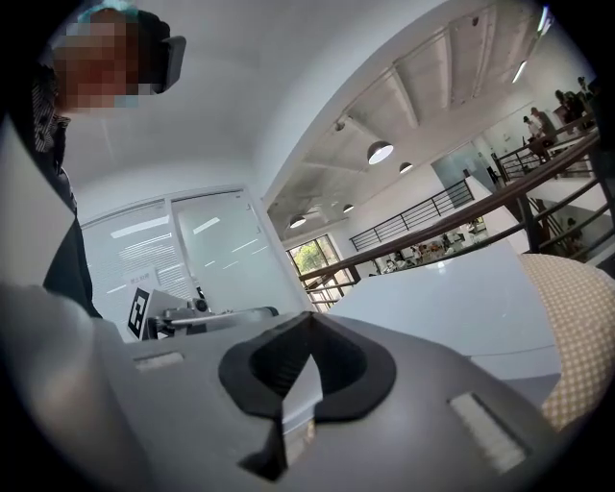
- Find which of the point at (411, 325) and the point at (258, 219) lies farther from the camera.
- The point at (258, 219).
- Does the point at (316, 135) appear deeper in the image than the point at (241, 204)? Return a boolean.
- False
- Give the depth of the point at (416, 327) relative to the camera.
- 0.17 metres.
- How far from the camera would you say the point at (241, 153) is?
- 2.09 metres.
